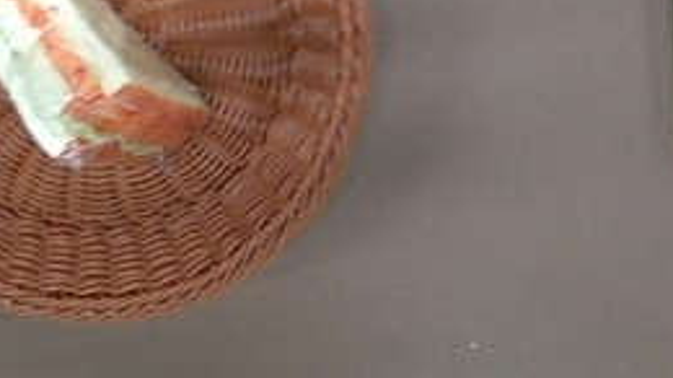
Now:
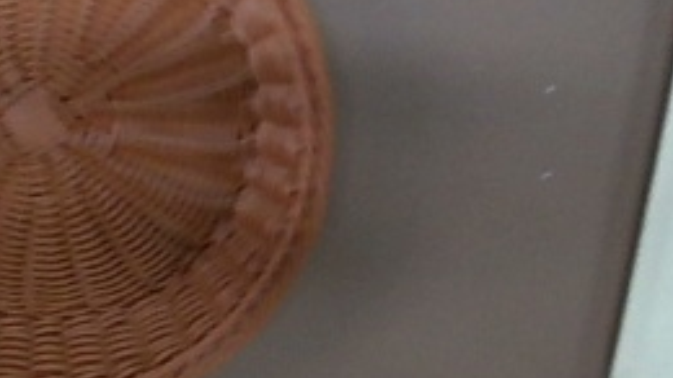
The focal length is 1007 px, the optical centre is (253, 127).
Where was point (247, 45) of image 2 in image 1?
out of view
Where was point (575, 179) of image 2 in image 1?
out of view
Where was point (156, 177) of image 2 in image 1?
[212, 61]
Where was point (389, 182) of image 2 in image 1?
[429, 8]
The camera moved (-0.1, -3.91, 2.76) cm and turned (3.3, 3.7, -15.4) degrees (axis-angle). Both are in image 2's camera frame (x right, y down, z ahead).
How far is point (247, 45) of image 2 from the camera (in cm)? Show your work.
Same point in image 1: out of view, so can't triangulate
Depth by eye ≈ 49.0 cm
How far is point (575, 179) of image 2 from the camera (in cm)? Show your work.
Same point in image 1: out of view, so can't triangulate
Depth by eye ≈ 52.3 cm
